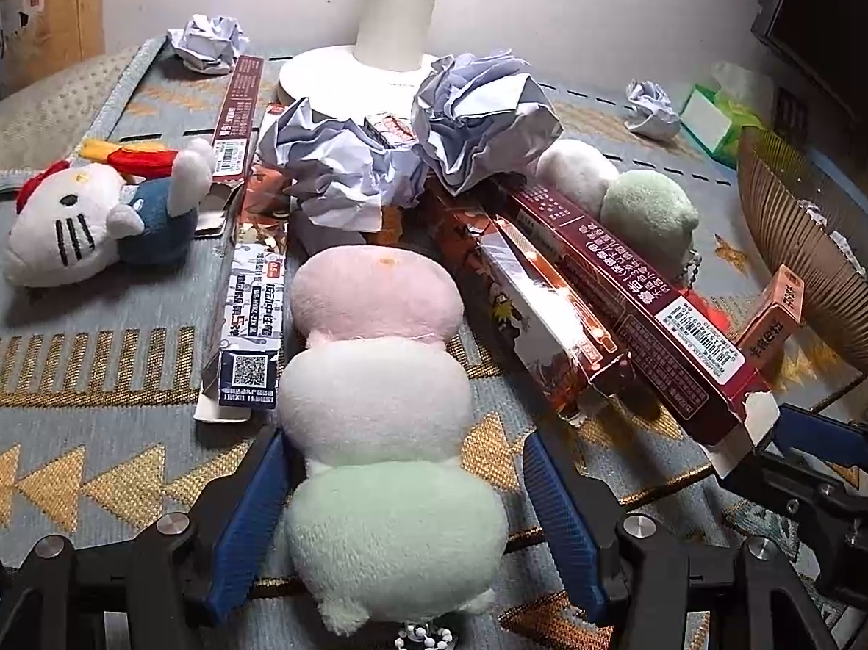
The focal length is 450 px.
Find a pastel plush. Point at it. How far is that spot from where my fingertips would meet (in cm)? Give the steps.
Where the fingertips would meet: at (402, 436), depth: about 13.1 cm
Pastel plush: at (349, 291), depth: about 12.9 cm
Forward = object depth - fingertip depth = 12.9 - 13.1 = -0.2 cm
Right of the fingertips: about -1.5 cm
Down from the fingertips: about -4.3 cm
Straight-line distance = sqrt(forward^2 + right^2 + down^2) = sqrt((-0.2)^2 + (-1.5)^2 + (-4.3)^2) = 4.6 cm
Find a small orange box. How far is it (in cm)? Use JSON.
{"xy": [774, 321], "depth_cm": 16.6}
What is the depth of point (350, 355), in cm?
11.5
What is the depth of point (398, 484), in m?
0.097
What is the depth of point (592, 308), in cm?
13.6
